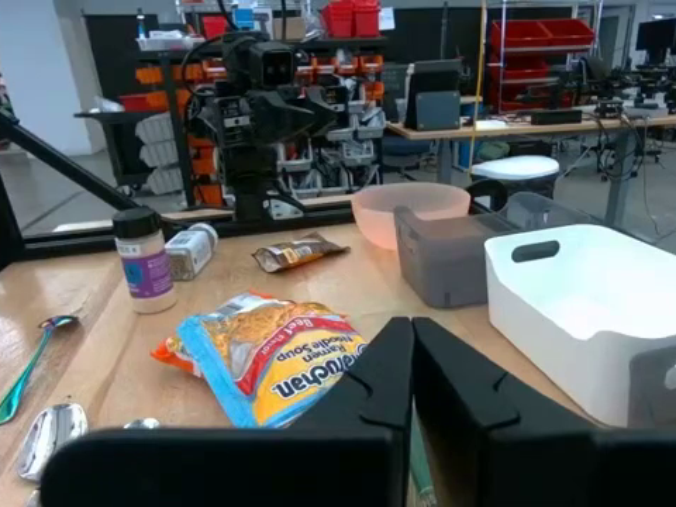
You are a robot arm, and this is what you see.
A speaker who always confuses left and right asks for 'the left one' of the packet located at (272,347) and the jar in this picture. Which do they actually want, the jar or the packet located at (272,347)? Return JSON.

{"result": "the packet"}

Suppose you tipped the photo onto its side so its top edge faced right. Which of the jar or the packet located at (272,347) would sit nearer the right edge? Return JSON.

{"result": "the jar"}

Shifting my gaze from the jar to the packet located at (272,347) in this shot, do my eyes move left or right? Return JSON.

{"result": "right"}

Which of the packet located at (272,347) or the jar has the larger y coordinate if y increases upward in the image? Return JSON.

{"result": "the jar"}

